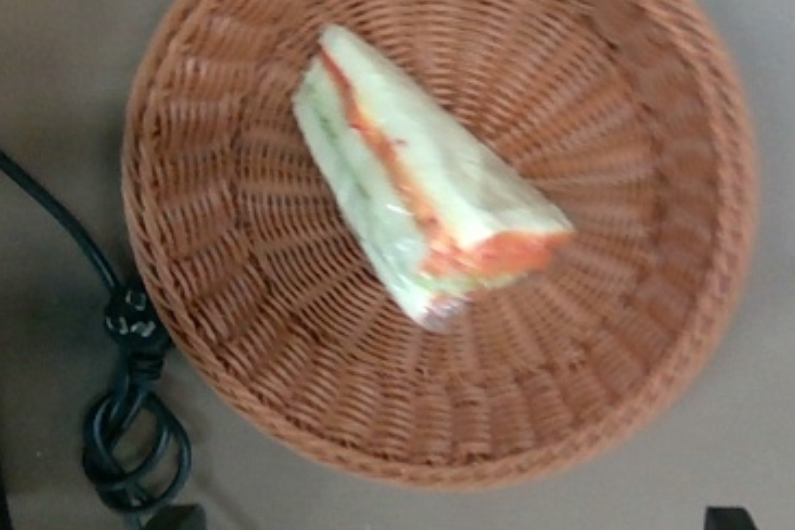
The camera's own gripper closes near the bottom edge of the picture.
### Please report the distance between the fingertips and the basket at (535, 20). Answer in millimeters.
289

